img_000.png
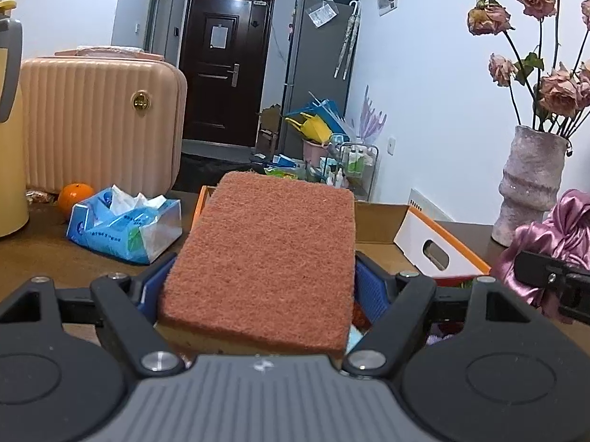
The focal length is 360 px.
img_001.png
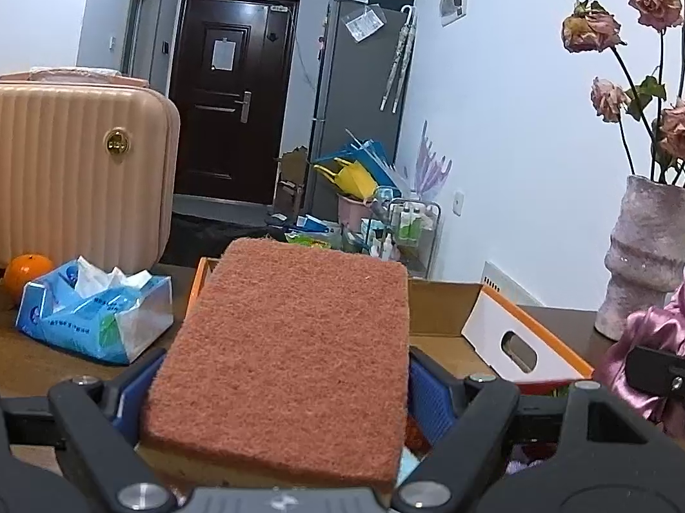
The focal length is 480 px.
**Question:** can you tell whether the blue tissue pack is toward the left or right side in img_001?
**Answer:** Left.

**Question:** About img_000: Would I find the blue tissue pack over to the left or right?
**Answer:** Left.

